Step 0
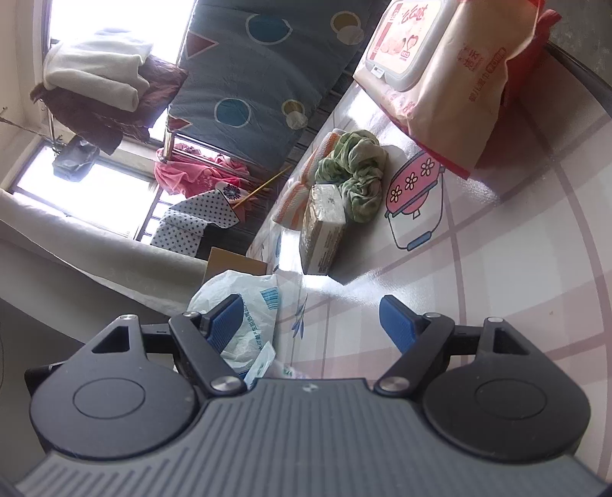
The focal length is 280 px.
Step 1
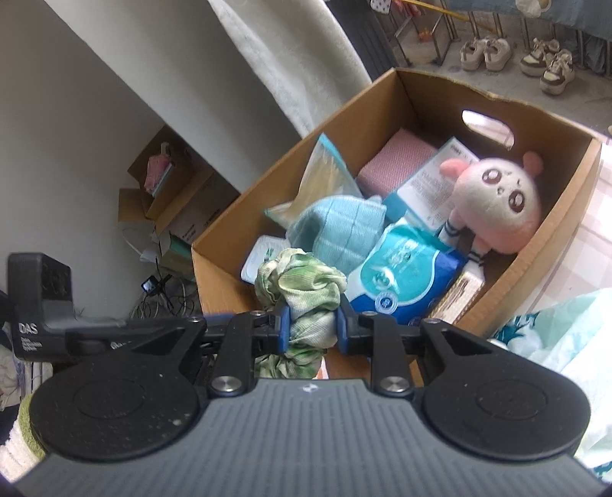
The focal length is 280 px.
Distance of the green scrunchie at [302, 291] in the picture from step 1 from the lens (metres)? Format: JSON {"answer_m": 0.13}
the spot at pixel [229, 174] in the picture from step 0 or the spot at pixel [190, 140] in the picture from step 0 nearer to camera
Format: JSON {"answer": "spot at pixel [190, 140] in the picture from step 0"}
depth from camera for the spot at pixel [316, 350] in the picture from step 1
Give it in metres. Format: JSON {"answer_m": 0.12}
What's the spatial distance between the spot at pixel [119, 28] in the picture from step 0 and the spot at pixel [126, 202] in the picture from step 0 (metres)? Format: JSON {"answer_m": 1.39}
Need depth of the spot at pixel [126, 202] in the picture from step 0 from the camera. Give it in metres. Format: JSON {"answer_m": 1.94}
